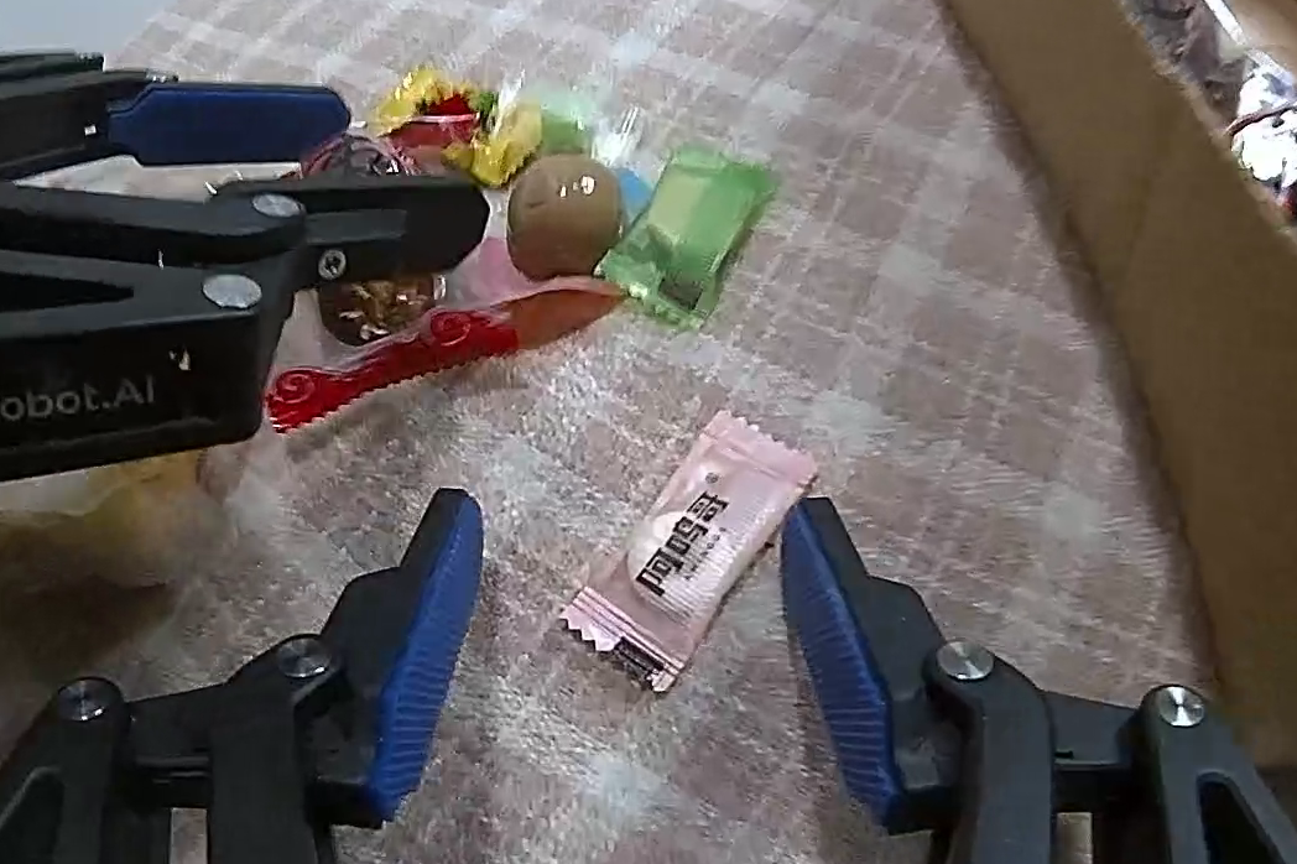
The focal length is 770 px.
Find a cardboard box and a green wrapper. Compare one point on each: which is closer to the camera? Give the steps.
Cardboard box: at (1220, 327), depth ≈ 9.3 cm
Green wrapper: at (677, 255), depth ≈ 15.7 cm
Compare the depths: 9.3 < 15.7
Answer: cardboard box
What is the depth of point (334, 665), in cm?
7.5
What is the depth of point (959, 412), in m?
0.134
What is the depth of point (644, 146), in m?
0.184
